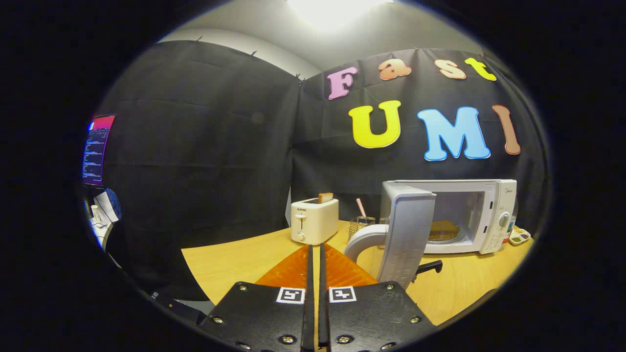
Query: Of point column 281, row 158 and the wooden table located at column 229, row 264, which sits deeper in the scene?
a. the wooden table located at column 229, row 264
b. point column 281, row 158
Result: b. point column 281, row 158
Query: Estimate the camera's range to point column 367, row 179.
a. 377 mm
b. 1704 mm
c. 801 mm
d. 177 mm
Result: c. 801 mm
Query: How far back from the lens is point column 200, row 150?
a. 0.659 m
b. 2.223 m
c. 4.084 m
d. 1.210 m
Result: a. 0.659 m
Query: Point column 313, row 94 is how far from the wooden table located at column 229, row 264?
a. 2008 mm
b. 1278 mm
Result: b. 1278 mm
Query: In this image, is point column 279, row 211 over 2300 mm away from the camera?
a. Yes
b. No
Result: b. No
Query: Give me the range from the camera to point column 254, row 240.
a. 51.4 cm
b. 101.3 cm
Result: a. 51.4 cm
